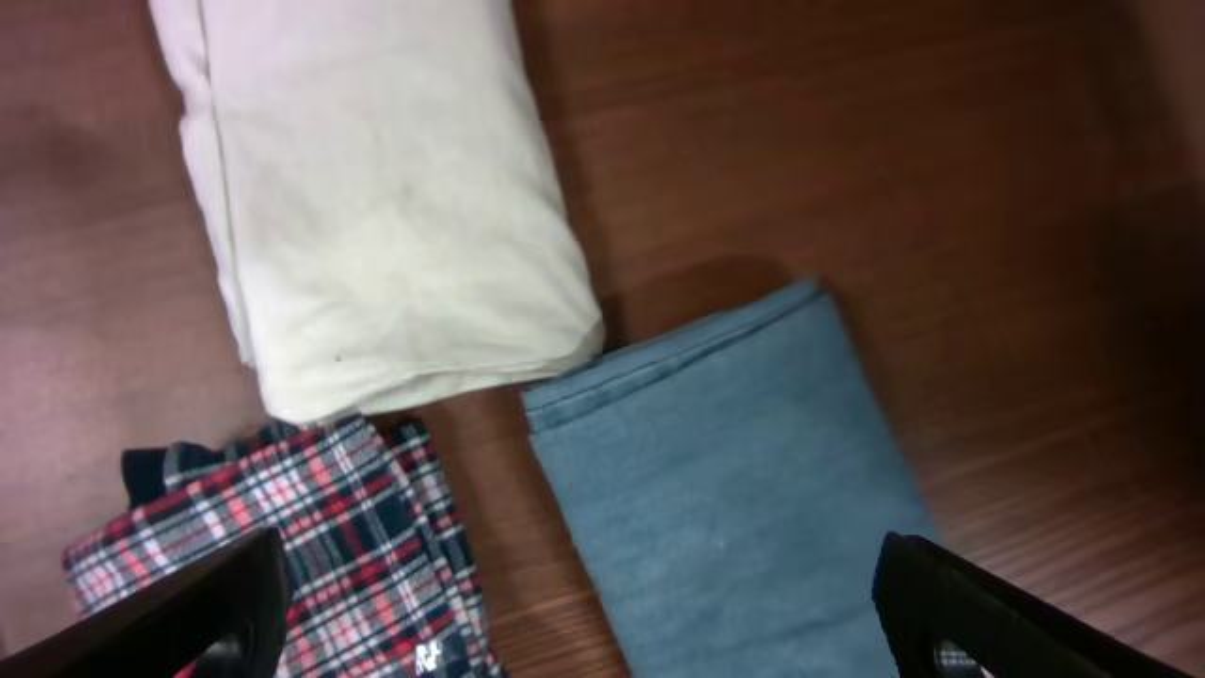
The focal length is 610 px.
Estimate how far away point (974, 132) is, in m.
0.374
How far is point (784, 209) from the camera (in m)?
0.361
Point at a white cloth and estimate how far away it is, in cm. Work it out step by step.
Location: (403, 281)
Edges: (207, 227), (544, 135)
Size in the image = sqrt((544 - 207)**2 + (227 - 135)**2) = 349 px
Physical size ~ 17.6 cm
Distance = focal length * physical size / size in the image = 610 * 17.6 / 349 = 30.8 cm
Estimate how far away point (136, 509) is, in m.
0.271
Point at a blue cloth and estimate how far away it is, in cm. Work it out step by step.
Location: (729, 477)
Edges: (596, 581), (896, 451)
Size in the image = sqrt((896 - 596)**2 + (581 - 451)**2) = 327 px
Physical size ~ 16.9 cm
Distance = focal length * physical size / size in the image = 610 * 16.9 / 327 = 31.5 cm
